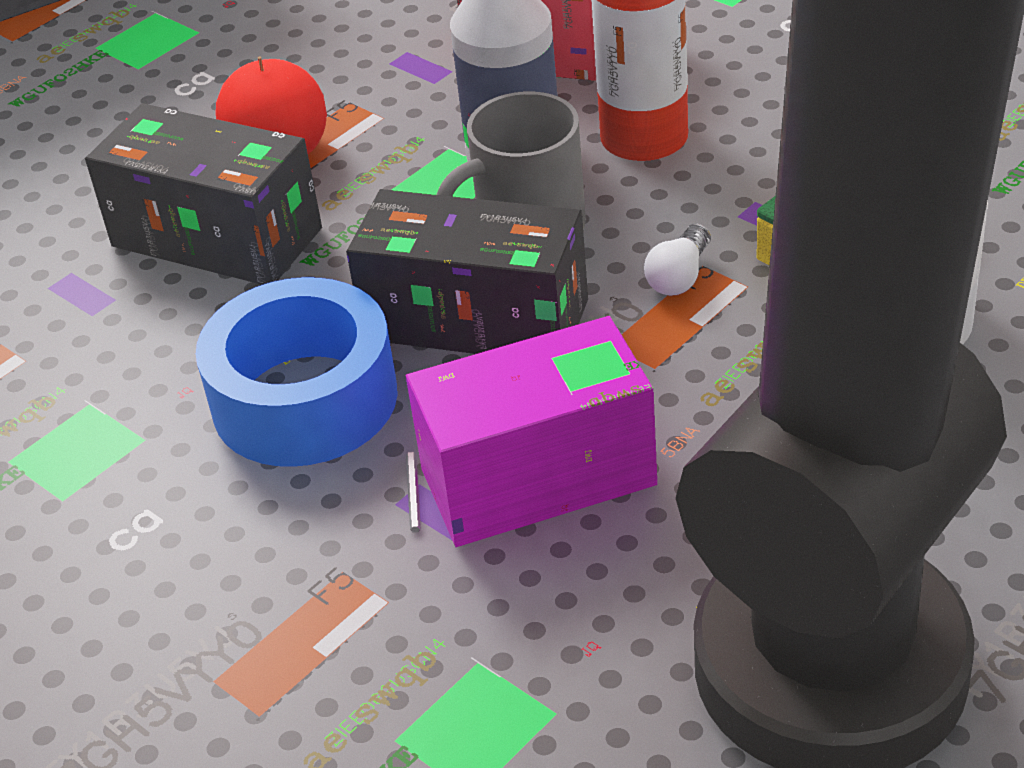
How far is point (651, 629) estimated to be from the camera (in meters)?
0.901

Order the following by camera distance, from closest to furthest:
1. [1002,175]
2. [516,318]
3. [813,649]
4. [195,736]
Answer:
[813,649]
[195,736]
[516,318]
[1002,175]

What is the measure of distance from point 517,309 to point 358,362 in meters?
0.100

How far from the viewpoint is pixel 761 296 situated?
1.081 metres

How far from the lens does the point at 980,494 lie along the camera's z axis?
37.35 inches

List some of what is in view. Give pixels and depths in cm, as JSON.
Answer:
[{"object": "bulb", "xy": [676, 261], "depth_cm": 106.6}]

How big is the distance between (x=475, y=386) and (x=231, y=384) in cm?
14.8

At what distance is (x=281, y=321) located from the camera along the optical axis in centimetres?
105.4

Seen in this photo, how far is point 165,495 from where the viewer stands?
100.0 cm

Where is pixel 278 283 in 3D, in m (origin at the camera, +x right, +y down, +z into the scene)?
(-0.138, -0.059, 1.053)

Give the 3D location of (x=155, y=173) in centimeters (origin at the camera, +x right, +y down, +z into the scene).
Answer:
(-22.1, -13.1, 110.4)

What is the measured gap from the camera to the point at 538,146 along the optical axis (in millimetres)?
1152

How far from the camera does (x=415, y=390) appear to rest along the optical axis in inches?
36.88

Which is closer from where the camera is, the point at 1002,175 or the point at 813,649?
the point at 813,649

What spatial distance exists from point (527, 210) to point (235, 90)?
252 mm

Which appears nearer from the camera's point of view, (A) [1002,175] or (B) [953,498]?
(B) [953,498]

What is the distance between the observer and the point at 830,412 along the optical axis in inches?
27.57

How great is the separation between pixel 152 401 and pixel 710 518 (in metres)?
0.423
